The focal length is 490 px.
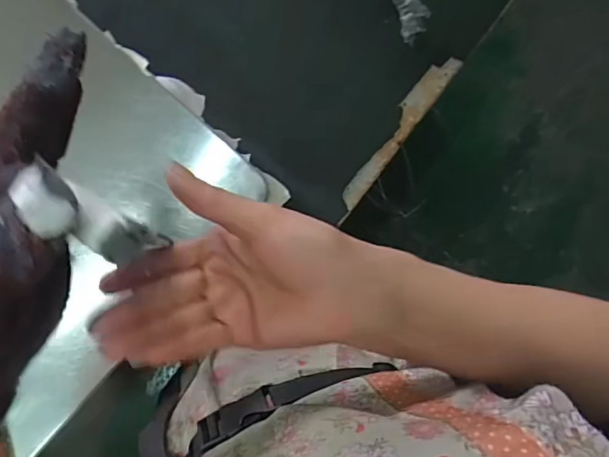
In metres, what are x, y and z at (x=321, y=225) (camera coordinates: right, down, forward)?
(0.009, -0.002, 0.268)

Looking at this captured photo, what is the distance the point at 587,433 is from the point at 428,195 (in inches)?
41.30

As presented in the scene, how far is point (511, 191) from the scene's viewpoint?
1.30m

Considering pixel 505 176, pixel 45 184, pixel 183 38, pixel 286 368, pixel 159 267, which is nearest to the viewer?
pixel 45 184

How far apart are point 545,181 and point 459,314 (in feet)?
3.84

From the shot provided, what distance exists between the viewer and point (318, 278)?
264 millimetres

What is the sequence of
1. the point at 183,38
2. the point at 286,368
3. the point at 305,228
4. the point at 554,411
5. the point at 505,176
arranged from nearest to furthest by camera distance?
the point at 554,411, the point at 305,228, the point at 286,368, the point at 183,38, the point at 505,176

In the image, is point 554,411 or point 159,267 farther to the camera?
point 159,267

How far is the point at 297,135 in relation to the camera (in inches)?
28.77

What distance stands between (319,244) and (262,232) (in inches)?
1.22

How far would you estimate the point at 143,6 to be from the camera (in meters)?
0.71

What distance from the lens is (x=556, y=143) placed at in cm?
129.7

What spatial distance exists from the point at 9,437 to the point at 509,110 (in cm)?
127.5

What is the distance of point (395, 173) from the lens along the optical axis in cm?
122.7

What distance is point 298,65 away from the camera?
29.19 inches

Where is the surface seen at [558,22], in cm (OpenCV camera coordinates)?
(78.9, -64.1, 152.6)

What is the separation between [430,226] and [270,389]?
967 millimetres

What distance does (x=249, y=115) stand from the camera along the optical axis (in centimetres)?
72.9

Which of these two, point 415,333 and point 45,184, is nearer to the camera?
point 45,184

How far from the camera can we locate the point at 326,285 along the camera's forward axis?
26.6cm

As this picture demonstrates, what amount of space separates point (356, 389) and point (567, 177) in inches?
47.62

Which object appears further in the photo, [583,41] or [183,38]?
[583,41]

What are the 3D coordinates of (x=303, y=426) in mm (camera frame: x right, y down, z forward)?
(-1, 108, 267)
